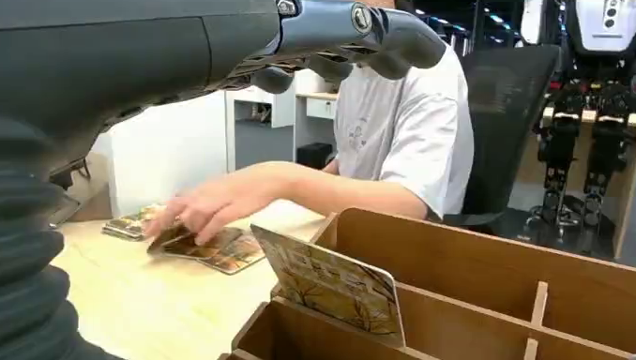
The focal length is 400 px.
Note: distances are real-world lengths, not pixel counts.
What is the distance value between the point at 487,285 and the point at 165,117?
1.645 feet

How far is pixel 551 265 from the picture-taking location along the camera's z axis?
0.501 feet

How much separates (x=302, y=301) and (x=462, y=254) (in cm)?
7.2

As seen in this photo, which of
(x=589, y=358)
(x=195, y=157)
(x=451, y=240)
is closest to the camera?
(x=589, y=358)

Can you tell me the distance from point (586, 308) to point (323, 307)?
10.1 centimetres

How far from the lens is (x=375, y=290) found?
124 millimetres

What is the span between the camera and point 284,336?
0.562ft

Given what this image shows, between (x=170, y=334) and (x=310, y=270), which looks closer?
(x=310, y=270)

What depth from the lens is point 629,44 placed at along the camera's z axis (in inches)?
57.39

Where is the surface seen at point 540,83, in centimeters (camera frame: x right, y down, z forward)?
(41.0, -17.7, 71.1)

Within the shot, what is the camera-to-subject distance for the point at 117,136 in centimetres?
51.6

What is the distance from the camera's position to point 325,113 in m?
2.796

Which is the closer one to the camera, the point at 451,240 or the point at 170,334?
the point at 451,240

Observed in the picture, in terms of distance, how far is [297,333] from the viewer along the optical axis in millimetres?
166

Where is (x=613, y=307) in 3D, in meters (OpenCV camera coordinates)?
(0.109, 0.047, 0.143)

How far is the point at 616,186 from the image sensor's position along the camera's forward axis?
1.909m

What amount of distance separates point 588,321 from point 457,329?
0.051m

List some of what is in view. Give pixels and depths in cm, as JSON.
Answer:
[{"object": "picture card", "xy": [335, 284], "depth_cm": 13.6}]
